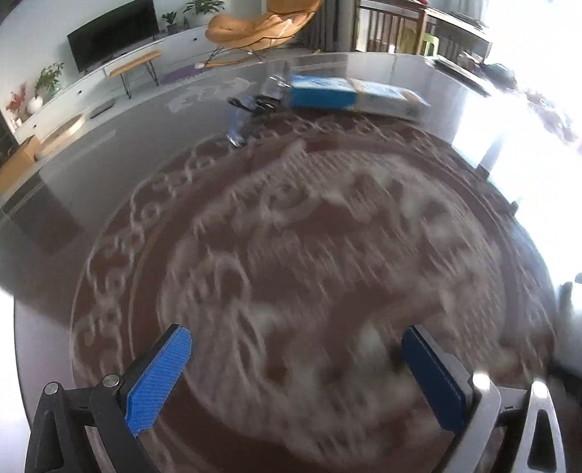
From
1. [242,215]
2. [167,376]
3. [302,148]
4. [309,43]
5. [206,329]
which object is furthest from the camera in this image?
[309,43]

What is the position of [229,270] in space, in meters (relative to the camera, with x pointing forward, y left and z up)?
(0.119, 0.030, -0.016)

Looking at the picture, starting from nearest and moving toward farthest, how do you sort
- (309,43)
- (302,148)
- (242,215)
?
(242,215) < (302,148) < (309,43)

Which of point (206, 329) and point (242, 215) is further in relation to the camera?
point (242, 215)

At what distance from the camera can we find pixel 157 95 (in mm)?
267

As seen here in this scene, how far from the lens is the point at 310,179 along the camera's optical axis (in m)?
0.15

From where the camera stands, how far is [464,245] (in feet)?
0.39

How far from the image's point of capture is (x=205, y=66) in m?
1.63

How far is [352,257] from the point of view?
0.12 metres

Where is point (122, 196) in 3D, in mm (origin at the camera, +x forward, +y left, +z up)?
(155, 125, 32)

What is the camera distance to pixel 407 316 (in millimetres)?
103

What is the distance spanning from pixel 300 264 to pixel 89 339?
126mm

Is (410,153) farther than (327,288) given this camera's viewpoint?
Yes

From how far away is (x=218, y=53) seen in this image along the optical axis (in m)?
1.66

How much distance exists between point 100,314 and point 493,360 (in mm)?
207

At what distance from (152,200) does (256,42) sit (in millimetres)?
1671

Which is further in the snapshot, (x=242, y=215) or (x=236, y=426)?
(x=242, y=215)

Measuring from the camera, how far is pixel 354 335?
10.0cm

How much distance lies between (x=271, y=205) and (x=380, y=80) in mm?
251

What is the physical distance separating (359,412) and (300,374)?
0.099 ft

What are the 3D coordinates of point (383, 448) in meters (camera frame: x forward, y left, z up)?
(0.070, -0.038, -0.086)

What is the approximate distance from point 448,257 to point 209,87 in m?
0.30

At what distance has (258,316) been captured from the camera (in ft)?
0.35
